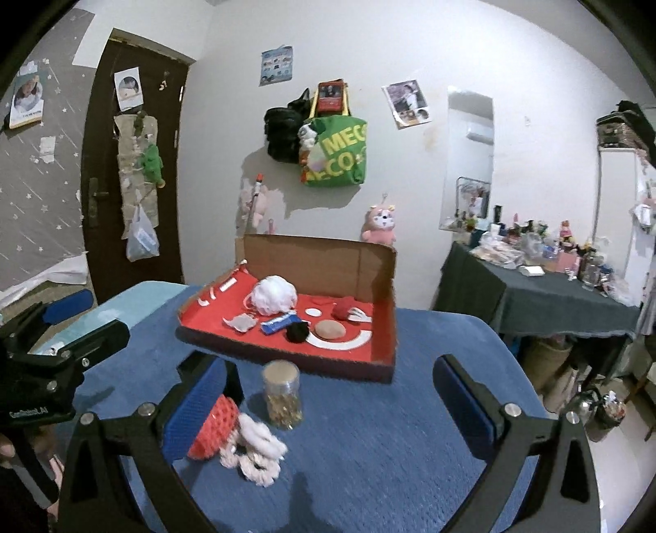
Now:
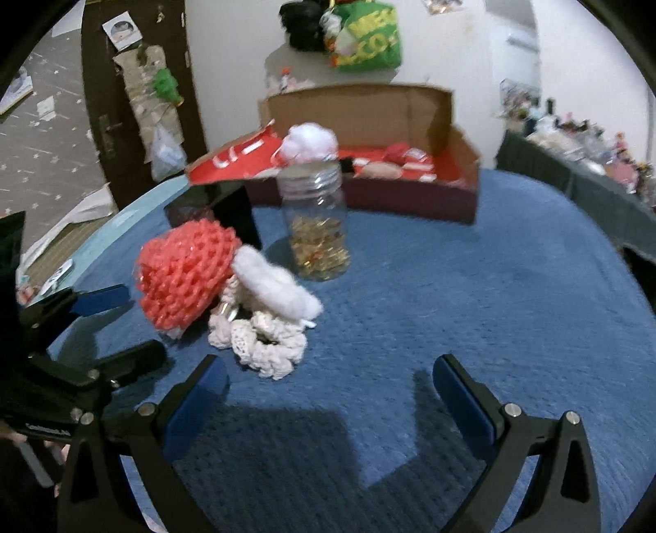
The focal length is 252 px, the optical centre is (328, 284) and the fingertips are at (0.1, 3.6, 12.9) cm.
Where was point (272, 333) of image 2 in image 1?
[262, 464]
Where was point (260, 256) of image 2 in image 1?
[252, 421]
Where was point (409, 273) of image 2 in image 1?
[340, 425]
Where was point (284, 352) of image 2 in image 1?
[269, 473]
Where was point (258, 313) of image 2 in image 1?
[254, 454]
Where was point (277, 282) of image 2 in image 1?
[264, 440]
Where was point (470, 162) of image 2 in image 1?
[394, 340]
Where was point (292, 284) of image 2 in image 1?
[270, 437]
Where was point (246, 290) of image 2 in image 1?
[246, 442]
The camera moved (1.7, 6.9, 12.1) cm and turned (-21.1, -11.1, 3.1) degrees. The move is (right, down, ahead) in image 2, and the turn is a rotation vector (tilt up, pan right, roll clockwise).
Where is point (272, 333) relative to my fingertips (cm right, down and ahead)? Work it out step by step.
Match in image 1: (262, 464)
Lens distortion: too large to triangulate
Depth by eye ≈ 12.5 cm
Right of the camera = (x - centre x) × depth / focal length = (272 - 328) × 12.5 / 252 = -2.8 cm
Down from the camera = (y - centre y) × depth / focal length = (333 - 284) × 12.5 / 252 = 2.4 cm
Offset = (right, down, depth) - fingertips = (-2.8, 2.4, 12.5) - (0.1, 3.6, 12.9) = (-2.9, -1.2, -0.4) cm
Between the fingers? maybe
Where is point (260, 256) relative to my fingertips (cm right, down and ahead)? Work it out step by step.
Match in image 1: (252, 421)
Lens distortion: too large to triangulate
Depth by eye ≈ 15.0 cm
Right of the camera ≈ -4.2 cm
Down from the camera ≈ -1.7 cm
Offset = (right, down, depth) - fingertips = (-4.2, -1.7, 15.0) - (0.1, 3.6, 12.9) = (-4.3, -5.3, 2.1) cm
Between the fingers? no
